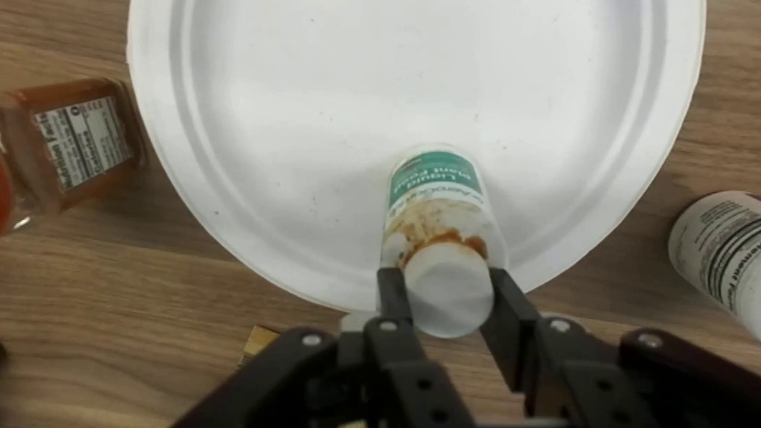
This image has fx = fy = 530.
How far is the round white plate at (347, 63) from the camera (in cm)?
22.1
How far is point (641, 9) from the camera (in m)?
0.195
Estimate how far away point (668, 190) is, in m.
0.236
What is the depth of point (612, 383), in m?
0.098
